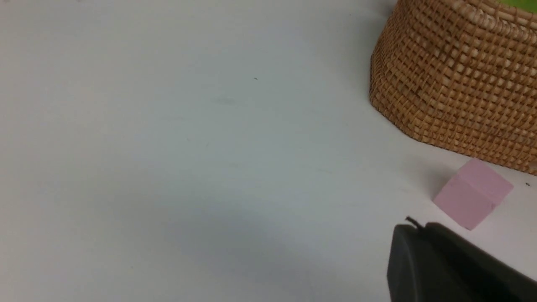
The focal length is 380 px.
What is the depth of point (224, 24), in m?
0.431
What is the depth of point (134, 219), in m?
0.233
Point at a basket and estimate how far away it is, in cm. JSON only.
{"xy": [454, 87], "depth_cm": 31.6}
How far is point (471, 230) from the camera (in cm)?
29.3
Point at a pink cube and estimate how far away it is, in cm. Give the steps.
Position in the image: (476, 189)
Edge pixels: (452, 218), (493, 170)
Apparent size = √((493 - 452)² + (218 - 170)²) = 63 px
True size ≈ 4.9 cm
Depth = focal length × true size / apparent size = 380 × 4.9 / 63 = 29.6 cm
